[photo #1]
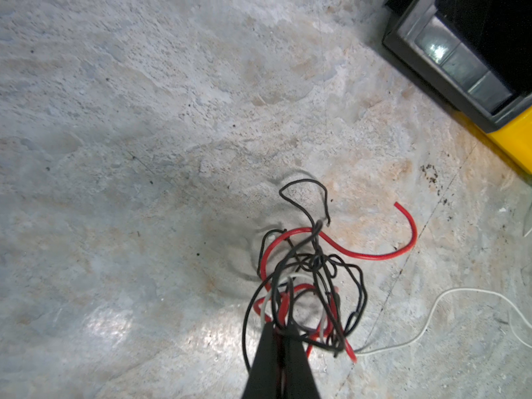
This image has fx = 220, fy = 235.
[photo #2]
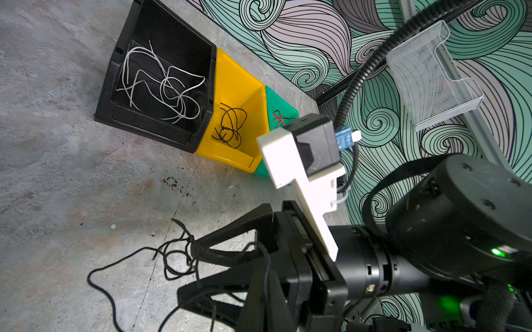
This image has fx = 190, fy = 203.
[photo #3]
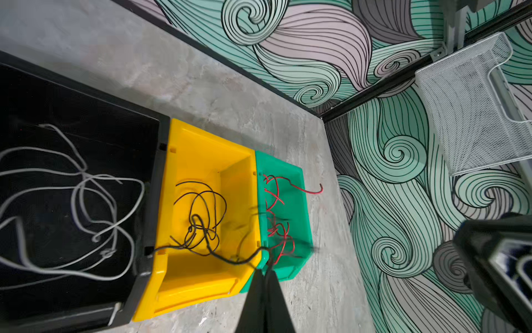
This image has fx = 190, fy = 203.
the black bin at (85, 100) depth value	15.7 cm
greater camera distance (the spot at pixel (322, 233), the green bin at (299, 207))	The spot at pixel (322, 233)
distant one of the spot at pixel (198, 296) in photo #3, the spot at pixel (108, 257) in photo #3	The spot at pixel (198, 296) in photo #3
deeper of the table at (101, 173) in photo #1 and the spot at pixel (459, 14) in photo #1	The spot at pixel (459, 14) in photo #1
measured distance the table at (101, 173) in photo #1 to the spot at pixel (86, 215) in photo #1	2.2 cm
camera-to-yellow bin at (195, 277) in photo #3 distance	21.7 cm
